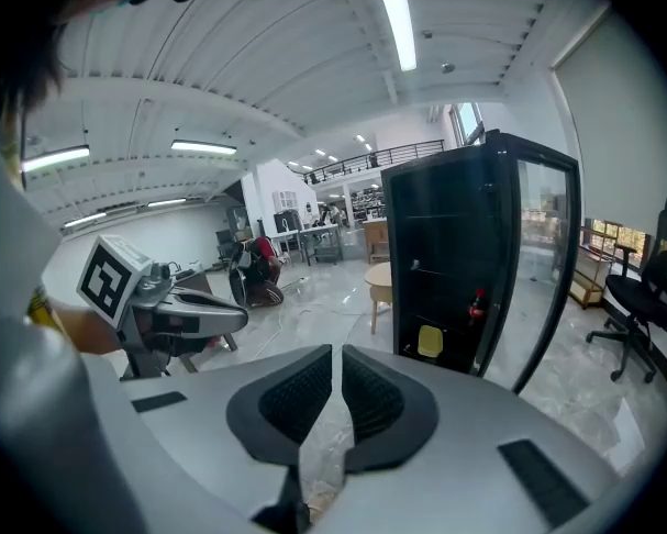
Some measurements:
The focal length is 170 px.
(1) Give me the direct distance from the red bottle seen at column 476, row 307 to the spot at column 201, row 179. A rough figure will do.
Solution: 592 cm
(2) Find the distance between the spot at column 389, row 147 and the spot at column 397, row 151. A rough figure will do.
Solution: 31 cm
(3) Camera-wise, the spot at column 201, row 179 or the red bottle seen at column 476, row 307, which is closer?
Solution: the red bottle seen at column 476, row 307
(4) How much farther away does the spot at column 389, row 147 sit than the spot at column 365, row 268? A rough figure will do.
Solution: 242 cm
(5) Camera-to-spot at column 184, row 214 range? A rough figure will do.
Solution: 442 cm
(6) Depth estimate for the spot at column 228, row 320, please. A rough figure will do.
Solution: 17 cm
